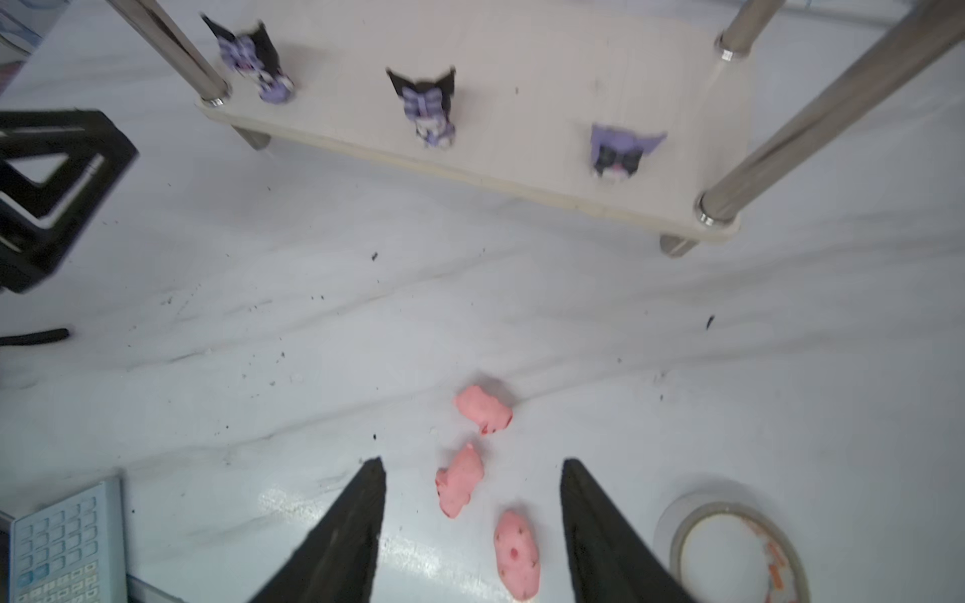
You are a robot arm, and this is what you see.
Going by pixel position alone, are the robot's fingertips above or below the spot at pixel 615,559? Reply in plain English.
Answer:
In the image, the robot's fingertips are above the spot at pixel 615,559.
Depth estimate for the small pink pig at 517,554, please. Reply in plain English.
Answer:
I'd estimate 0.247 m.
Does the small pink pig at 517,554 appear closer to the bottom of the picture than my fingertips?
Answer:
Yes.
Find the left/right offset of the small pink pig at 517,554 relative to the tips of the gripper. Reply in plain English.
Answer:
0.037 m right to line up with the small pink pig at 517,554.
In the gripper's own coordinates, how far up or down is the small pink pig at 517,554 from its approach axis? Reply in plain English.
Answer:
In gripper coordinates, the vertical correction needed to align with the small pink pig at 517,554 is 0.189 m down.
